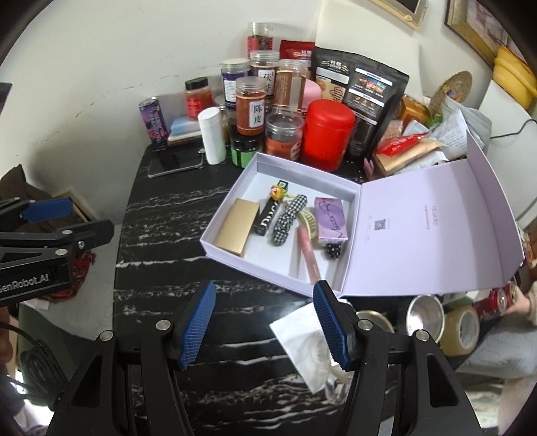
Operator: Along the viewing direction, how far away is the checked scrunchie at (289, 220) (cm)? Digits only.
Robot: 34.3
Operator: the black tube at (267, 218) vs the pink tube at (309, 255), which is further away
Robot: black tube
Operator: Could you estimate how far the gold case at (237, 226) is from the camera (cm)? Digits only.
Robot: 32.9
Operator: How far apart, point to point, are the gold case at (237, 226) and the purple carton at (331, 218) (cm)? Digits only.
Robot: 15.8
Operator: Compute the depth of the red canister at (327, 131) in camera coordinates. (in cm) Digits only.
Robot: 35.5
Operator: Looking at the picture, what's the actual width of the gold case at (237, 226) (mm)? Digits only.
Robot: 46
